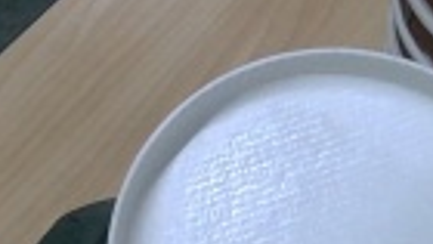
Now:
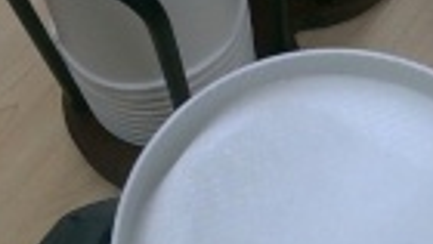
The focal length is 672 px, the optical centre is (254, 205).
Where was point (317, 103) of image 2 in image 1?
moved
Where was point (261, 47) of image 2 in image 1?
out of view
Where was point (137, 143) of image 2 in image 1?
out of view
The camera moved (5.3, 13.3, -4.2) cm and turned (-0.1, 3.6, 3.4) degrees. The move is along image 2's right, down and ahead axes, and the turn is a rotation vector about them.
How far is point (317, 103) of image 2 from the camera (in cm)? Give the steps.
Match in image 1: it moved, so can't triangulate
Estimated depth ~ 9.0 cm
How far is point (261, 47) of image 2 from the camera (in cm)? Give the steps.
Match in image 1: out of view, so can't triangulate
Estimated depth ~ 29.5 cm
